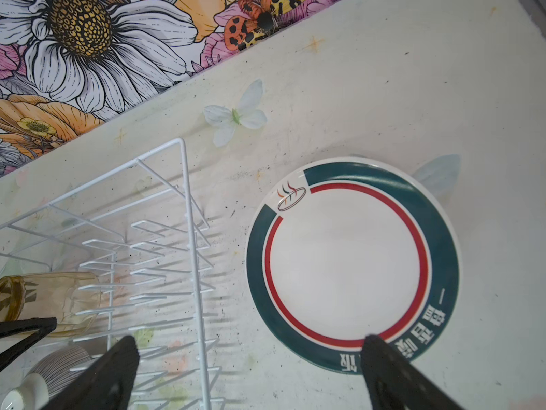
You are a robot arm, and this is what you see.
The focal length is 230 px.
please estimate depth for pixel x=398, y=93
Approximately 29.0 cm.

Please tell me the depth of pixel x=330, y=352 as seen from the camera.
Approximately 20.0 cm.

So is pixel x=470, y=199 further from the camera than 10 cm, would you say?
Yes.

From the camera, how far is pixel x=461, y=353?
Approximately 20.5 cm.

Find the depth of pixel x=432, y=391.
Approximately 6.6 cm.

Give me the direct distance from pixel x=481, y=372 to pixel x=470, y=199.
Approximately 13.8 cm.

